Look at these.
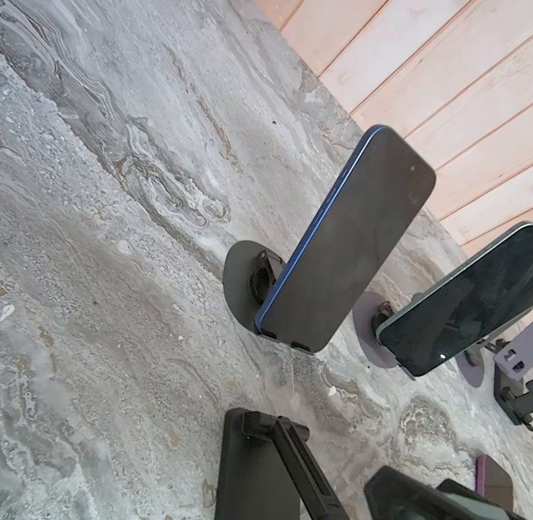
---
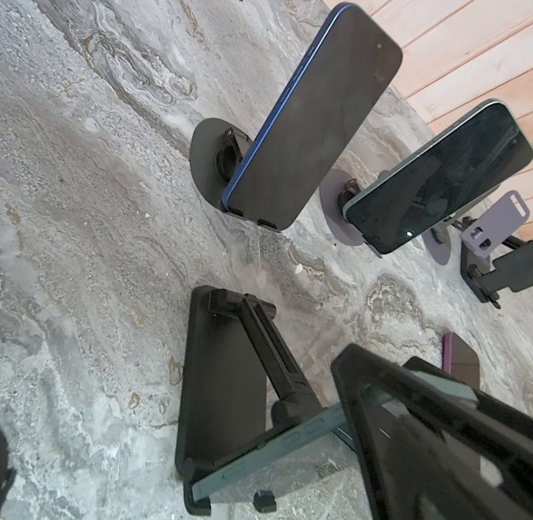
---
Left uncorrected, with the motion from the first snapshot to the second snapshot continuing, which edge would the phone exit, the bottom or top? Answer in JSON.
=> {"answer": "top"}
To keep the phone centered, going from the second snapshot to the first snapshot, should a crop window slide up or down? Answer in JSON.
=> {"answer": "down"}
